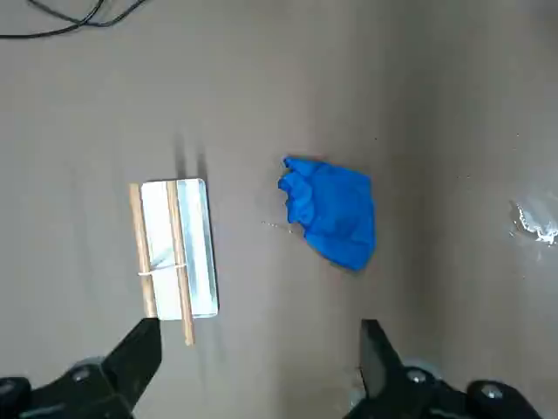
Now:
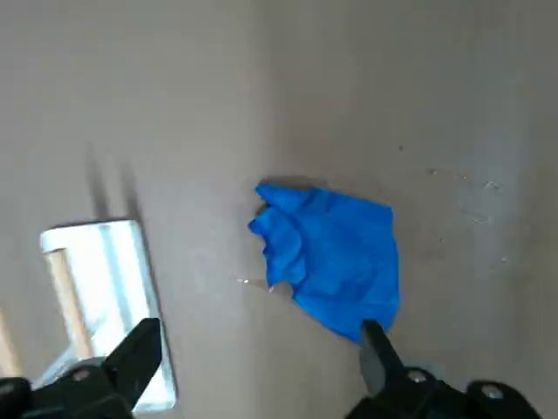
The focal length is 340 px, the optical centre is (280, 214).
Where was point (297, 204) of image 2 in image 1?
[309, 171]
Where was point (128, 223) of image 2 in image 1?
[198, 180]
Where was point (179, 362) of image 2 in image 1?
[222, 284]
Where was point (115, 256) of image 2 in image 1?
[186, 203]
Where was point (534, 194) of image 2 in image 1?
[461, 171]
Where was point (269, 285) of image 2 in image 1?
[289, 223]
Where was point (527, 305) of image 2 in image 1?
[461, 248]
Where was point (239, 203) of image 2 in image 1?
[271, 171]
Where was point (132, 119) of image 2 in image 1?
[206, 114]
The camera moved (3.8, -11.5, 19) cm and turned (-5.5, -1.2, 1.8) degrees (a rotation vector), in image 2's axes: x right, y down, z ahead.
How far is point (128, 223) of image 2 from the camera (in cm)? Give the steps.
In image 1: (198, 180)
Lens distortion: small
Corrected for the turn = (198, 180) rotated by (5.5, 1.2, -1.8) degrees = (203, 149)
Disparity in x = 203 - 128 = 75 px
Pixels from centre = 203 - 280 = -77 px
Depth = (focal length * move right - pixels from centre * move ahead) / disparity = (340 * 3.8 - (-77) * 19) / 75 = (1292 - (-1463)) / 75 = 2755 / 75 = 36.7 cm
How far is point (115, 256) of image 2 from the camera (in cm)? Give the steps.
In image 1: (186, 203)
Lens distortion: small
Corrected for the turn = (186, 203) rotated by (5.5, 1.2, -1.8) degrees = (192, 173)
Disparity in y = 173 - 256 = -83 px
Pixels from centre = 173 - 214 = -41 px
Depth = (focal length * move down - pixels from centre * move ahead) / disparity = (340 * (-11.5) - (-41) * 19) / (-83) = (-3910 - (-779)) / (-83) = -3131 / (-83) = 37.7 cm
